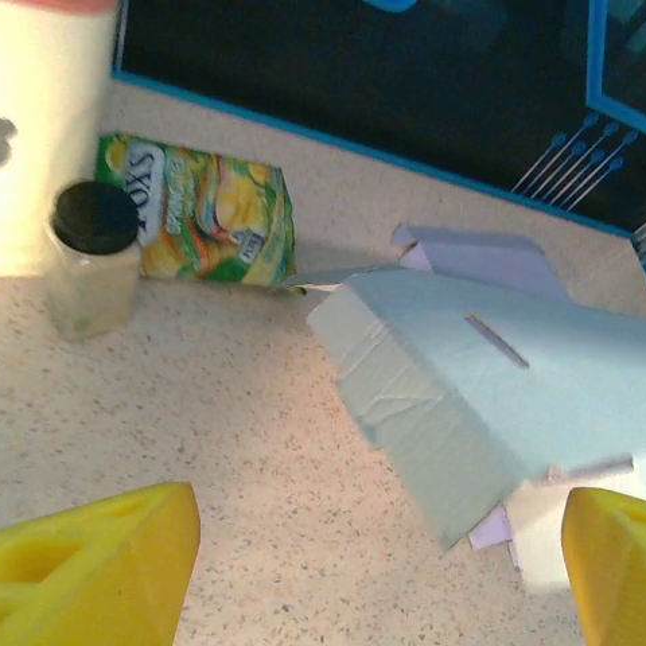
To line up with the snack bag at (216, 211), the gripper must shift left.
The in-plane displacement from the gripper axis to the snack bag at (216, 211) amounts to 130 millimeters left and 36 millimeters down.
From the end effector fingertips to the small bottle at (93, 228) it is 249 millimeters.
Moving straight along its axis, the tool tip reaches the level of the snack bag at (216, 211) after 334 millimeters.
